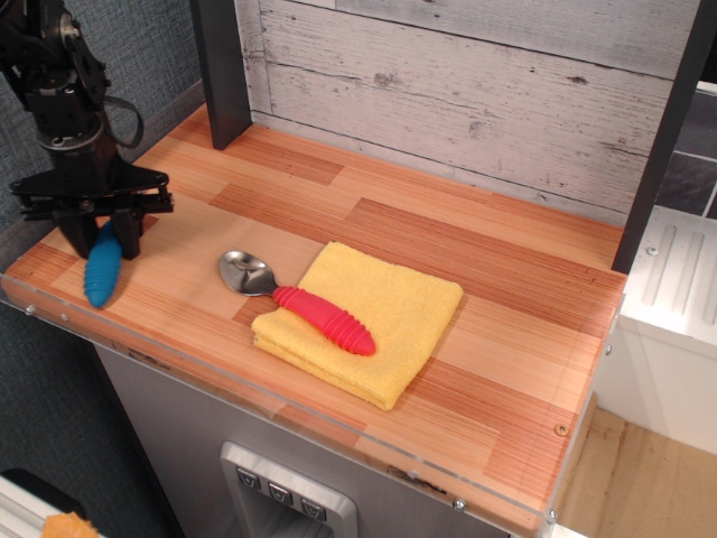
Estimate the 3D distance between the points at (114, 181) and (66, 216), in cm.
4.1
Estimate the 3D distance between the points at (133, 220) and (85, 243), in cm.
4.3
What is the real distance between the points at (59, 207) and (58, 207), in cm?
0.1
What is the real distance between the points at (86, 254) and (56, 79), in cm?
13.7
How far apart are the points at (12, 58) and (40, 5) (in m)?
0.037
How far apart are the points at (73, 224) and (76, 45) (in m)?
0.132
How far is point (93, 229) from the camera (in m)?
0.500
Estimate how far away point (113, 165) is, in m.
0.467
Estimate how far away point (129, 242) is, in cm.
48.4
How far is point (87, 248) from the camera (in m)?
0.483
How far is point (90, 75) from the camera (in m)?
0.400
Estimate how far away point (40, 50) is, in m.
0.352
